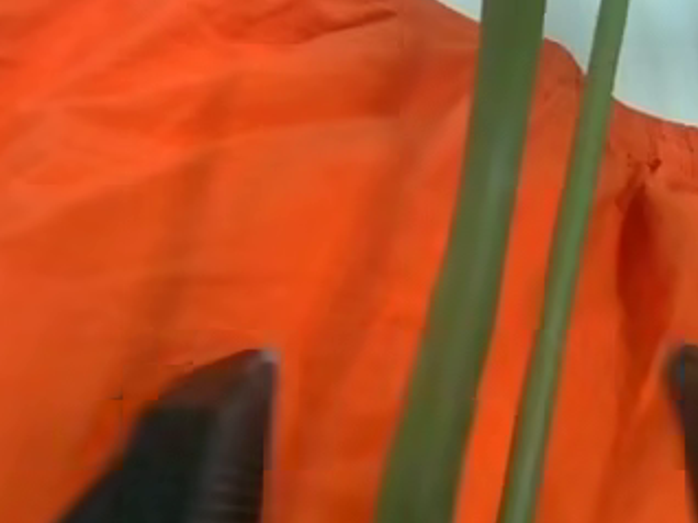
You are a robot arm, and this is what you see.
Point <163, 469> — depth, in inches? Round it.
3 in

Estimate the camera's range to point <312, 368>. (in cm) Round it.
19 cm

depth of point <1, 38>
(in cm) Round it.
23 cm

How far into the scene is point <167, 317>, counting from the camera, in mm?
190 mm

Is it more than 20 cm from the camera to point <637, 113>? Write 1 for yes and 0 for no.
1

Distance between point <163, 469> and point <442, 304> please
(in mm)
28 mm

